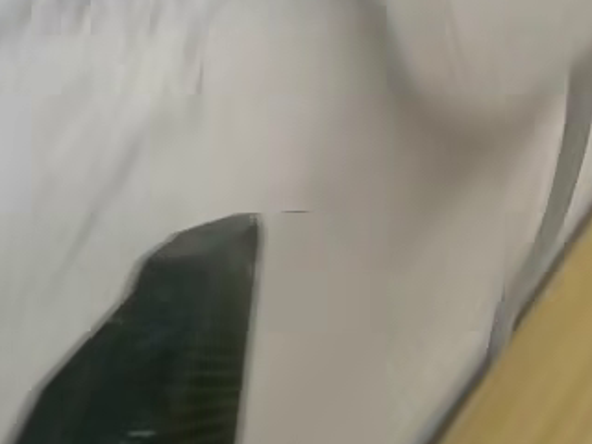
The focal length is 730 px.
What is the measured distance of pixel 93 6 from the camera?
0.108 meters

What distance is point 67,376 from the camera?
0.227 ft

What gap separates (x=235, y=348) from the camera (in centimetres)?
8.4

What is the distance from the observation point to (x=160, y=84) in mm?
120

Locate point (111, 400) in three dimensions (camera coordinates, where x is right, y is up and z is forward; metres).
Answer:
(-0.016, -0.015, 0.066)

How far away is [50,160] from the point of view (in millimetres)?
118

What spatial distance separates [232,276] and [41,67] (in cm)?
4.8

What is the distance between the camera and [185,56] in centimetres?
12.0

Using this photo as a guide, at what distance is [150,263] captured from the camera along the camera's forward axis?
83 mm

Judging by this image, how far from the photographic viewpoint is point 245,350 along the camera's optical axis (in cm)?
8.8

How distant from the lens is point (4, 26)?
0.342 ft

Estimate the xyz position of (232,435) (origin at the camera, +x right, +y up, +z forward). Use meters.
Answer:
(-0.007, -0.023, 0.081)

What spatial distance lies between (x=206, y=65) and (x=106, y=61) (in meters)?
0.016

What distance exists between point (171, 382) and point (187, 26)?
0.068 meters

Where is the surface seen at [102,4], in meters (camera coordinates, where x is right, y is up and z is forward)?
(-0.028, 0.032, 0.108)
